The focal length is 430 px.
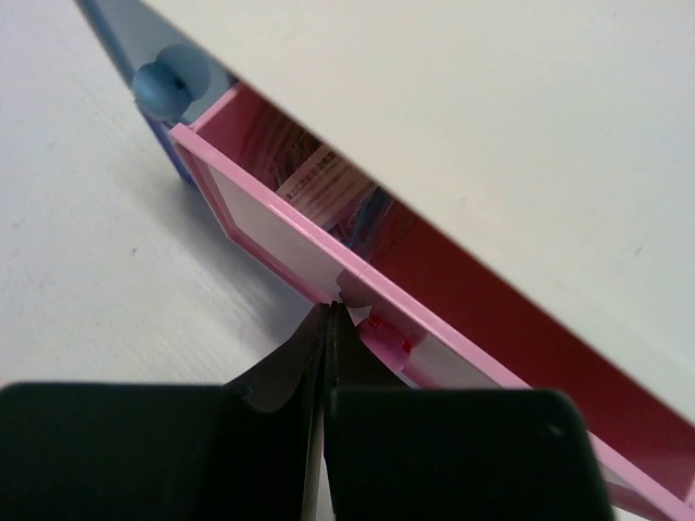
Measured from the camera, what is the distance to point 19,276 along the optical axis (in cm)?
24.1

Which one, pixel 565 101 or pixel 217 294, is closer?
pixel 565 101

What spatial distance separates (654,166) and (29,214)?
305 millimetres

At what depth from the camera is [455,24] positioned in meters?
0.118

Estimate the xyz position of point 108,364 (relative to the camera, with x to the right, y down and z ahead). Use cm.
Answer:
(-13.2, 5.4, 23.2)

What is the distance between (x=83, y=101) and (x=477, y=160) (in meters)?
0.278

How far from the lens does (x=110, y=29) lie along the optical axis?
146mm

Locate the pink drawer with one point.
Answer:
[282, 244]

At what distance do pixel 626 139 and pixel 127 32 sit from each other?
15.5 cm

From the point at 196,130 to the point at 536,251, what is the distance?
0.091m

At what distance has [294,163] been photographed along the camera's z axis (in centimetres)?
14.9

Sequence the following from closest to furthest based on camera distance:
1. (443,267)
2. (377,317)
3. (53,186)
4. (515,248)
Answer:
1. (515,248)
2. (377,317)
3. (443,267)
4. (53,186)

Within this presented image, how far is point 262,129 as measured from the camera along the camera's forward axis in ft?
0.440

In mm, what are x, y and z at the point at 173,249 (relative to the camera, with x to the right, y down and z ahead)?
(-105, -11, 254)

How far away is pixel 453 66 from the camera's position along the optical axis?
11.4 centimetres

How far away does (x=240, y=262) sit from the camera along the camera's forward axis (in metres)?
0.255

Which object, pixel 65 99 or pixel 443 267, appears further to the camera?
pixel 65 99

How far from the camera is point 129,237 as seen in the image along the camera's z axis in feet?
0.831
